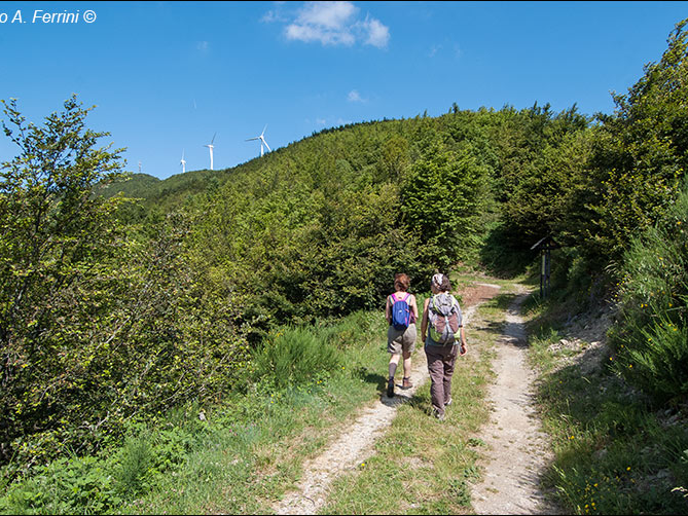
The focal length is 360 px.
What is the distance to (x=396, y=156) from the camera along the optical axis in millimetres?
45632

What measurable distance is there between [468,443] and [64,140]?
7.24 metres

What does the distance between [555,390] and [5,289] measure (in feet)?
28.7

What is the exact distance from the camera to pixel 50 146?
17.6 ft

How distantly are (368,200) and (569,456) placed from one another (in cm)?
1471

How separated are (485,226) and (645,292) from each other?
32246 mm

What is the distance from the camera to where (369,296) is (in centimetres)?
1531

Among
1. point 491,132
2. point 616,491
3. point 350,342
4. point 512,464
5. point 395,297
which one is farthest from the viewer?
point 491,132

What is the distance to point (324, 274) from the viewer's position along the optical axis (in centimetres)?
1623

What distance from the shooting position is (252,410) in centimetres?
562

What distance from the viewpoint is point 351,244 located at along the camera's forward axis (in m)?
16.1

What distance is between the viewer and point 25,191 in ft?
16.6

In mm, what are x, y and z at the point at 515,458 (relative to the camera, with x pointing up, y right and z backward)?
(-2482, 2127, -4392)

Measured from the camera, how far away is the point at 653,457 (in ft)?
11.6

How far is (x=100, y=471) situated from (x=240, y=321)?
12026 mm

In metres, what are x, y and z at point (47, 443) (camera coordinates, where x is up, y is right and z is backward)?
(-2.50, -3.98, -4.92)

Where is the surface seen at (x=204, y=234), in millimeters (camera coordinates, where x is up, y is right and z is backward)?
(2691, -16046, -41683)

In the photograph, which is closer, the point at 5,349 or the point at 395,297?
the point at 5,349

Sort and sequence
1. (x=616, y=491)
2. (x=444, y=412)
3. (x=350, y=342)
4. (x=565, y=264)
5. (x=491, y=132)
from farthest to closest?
(x=491, y=132), (x=565, y=264), (x=350, y=342), (x=444, y=412), (x=616, y=491)

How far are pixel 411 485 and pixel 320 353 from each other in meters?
3.91

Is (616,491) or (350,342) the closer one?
(616,491)

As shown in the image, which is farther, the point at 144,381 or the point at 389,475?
the point at 144,381

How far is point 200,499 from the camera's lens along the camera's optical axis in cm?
347
